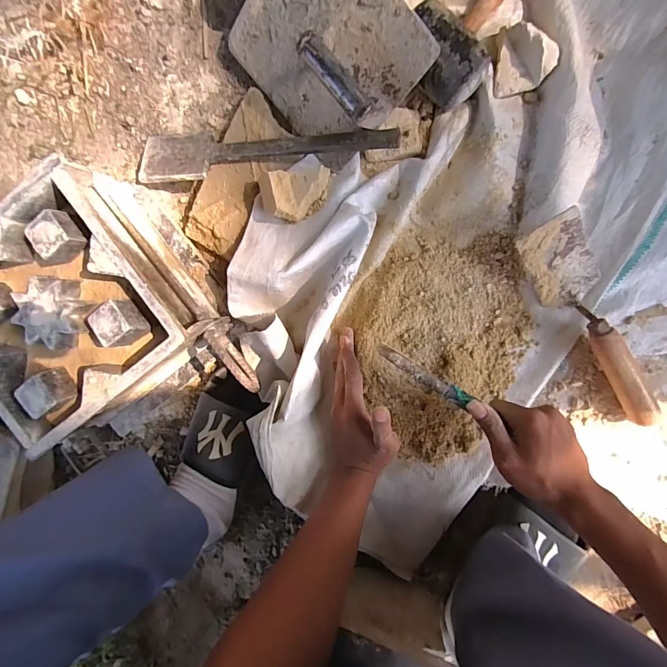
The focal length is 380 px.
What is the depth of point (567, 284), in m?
0.405
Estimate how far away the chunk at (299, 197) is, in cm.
44.6
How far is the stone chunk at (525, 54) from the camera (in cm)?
42.2
